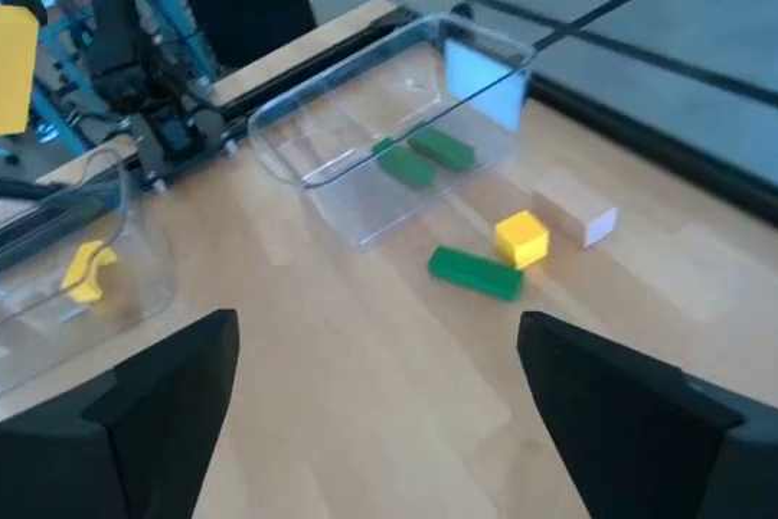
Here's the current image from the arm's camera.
Is the tan cube at a distance of less than 60 cm from the tips of the gripper fingers?

Yep.

